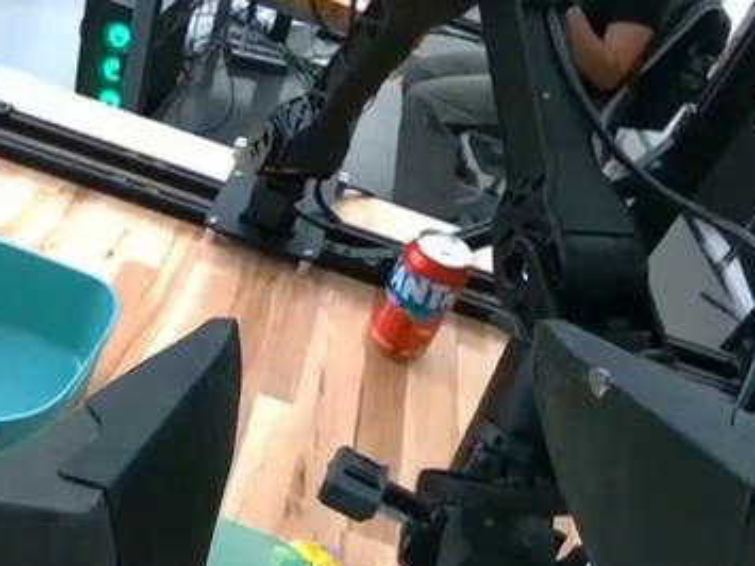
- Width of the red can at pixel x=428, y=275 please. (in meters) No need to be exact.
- 0.06m.
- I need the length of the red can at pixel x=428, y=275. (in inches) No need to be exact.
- 5in.
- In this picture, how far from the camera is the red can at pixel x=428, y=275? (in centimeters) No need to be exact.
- 62cm.
